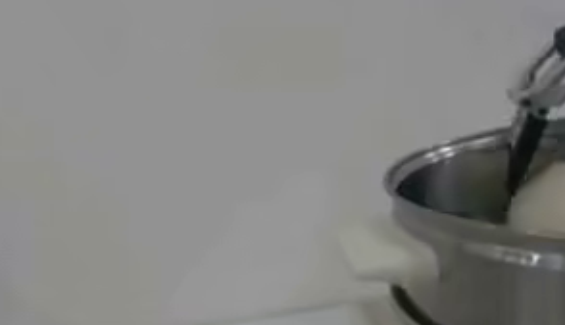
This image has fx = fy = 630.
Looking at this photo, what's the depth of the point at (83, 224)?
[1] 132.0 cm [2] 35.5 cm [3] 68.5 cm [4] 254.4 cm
3
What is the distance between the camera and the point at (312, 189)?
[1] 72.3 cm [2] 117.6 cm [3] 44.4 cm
1
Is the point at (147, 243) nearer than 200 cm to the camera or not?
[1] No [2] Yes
2
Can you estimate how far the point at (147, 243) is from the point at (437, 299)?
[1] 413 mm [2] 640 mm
1
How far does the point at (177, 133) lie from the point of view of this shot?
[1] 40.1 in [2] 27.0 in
2
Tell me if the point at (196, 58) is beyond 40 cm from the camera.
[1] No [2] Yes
2
